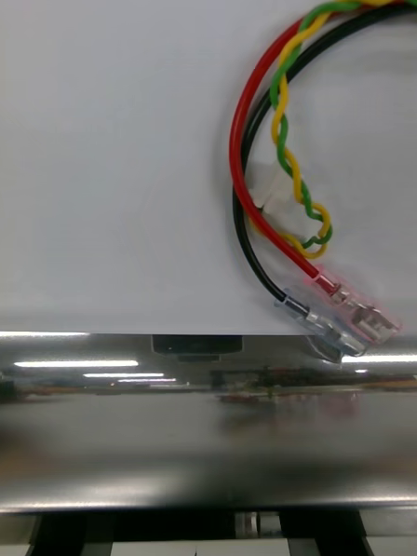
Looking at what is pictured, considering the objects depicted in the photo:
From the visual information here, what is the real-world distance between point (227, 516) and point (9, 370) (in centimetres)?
5.5

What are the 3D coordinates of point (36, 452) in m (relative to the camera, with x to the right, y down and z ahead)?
(-0.034, 0.035, 0.072)

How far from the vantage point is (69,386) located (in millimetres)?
81

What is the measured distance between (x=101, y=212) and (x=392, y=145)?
5.4 cm

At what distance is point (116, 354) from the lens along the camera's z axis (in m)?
0.08

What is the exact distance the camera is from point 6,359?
0.264ft

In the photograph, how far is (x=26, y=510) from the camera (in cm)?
6.4

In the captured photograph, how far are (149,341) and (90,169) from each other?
39 millimetres

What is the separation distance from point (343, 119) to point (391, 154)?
1.1 centimetres

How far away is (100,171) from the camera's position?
0.07 meters

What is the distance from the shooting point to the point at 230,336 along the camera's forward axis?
82 mm

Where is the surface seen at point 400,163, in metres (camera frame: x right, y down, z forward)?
(0.035, -0.021, 0.066)

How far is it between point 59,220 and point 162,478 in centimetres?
5.3

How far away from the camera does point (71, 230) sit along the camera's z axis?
70 millimetres

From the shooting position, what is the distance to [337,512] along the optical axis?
6.7 cm

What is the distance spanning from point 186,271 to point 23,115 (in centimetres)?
4.0

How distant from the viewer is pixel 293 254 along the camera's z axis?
2.81 inches

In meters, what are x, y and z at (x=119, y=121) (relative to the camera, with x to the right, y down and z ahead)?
(-0.015, -0.026, 0.062)
